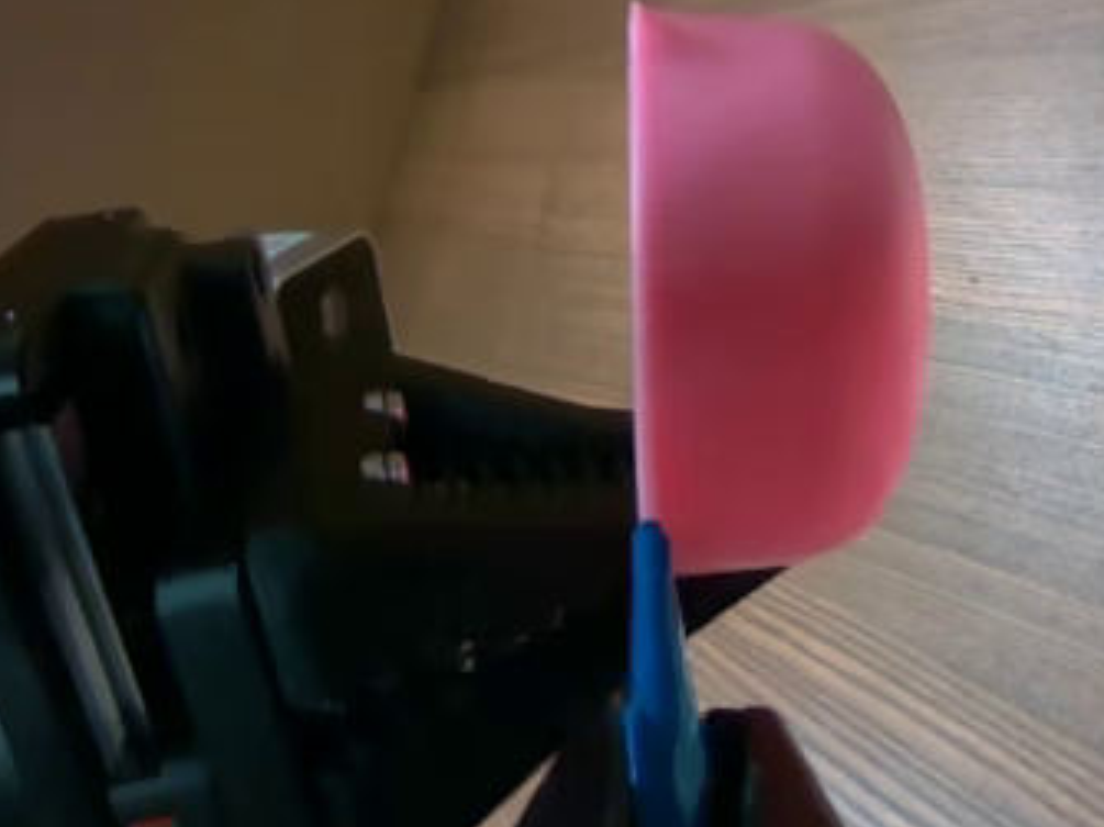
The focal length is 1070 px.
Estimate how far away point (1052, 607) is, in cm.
34.3
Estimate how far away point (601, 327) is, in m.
0.576
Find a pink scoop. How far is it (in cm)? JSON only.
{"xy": [782, 304], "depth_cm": 10.9}
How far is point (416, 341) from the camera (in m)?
0.747
